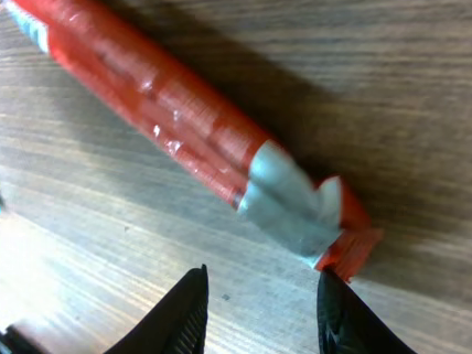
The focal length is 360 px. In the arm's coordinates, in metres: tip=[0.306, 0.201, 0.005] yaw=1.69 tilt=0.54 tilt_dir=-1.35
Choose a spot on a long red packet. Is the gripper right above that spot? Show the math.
Long red packet: at (313, 217)
Going straight down, the gripper lands at: (290, 248)
Offset right in the image ≈ 0.010 m
Offset up in the image ≈ 0.023 m
Image right, in the arm's axes = (cos(yaw), sin(yaw)) = (cos(1.69), sin(1.69)) = (-0.119, 0.993)
Image up, in the arm's axes = (-sin(yaw), cos(yaw)) = (-0.993, -0.119)
Move = offset right · image right + offset up · image up = 0.010 · (-0.119, 0.993) + 0.023 · (-0.993, -0.119) = (-0.024, 0.007) m
Target = tip + move = (0.306, 0.201) + (-0.024, 0.007) = (0.282, 0.208) m
Length of the move = √((-0.024)² + 0.007²) = 0.025 m
Lined up (within 0.02 m)? 0.025 ≥ 0.02, so no
